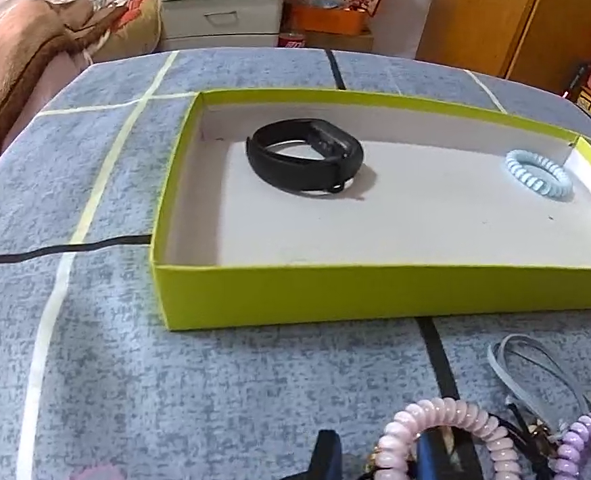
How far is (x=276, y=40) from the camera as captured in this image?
50.44 inches

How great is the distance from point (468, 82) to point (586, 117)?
0.548ft

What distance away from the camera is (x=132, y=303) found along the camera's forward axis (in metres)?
0.159

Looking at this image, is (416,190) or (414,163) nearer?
(416,190)

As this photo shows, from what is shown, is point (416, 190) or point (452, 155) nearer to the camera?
point (416, 190)

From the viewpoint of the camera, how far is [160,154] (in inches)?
9.54

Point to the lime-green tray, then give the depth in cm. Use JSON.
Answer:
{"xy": [418, 289], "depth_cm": 14.5}

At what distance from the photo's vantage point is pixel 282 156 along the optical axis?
210 mm

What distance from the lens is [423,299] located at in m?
0.150

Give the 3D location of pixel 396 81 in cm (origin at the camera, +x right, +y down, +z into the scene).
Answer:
(8.4, -14.9, 35.5)

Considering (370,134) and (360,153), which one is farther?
(370,134)

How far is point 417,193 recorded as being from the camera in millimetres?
224

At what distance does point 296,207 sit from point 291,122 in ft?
0.223

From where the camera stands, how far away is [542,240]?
20.6 centimetres

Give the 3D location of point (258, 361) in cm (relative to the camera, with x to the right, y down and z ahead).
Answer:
(-1.4, 4.3, 14.4)

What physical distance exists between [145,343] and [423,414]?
103 mm

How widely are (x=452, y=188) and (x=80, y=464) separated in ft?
0.752

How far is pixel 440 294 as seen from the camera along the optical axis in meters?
0.149

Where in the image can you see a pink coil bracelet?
(508, 464)
